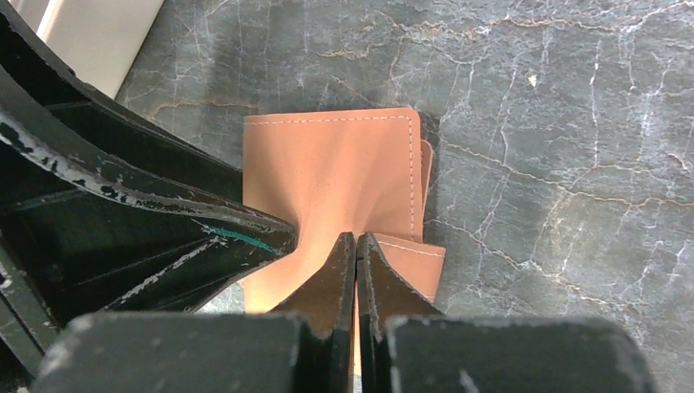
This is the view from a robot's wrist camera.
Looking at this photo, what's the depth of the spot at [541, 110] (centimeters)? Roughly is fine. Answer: 14 centimetres
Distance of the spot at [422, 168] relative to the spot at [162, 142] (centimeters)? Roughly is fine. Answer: 9 centimetres
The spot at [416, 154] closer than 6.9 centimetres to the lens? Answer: no
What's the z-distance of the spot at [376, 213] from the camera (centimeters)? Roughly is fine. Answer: 16 centimetres
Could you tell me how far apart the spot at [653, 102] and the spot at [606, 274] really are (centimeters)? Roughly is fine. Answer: 6 centimetres
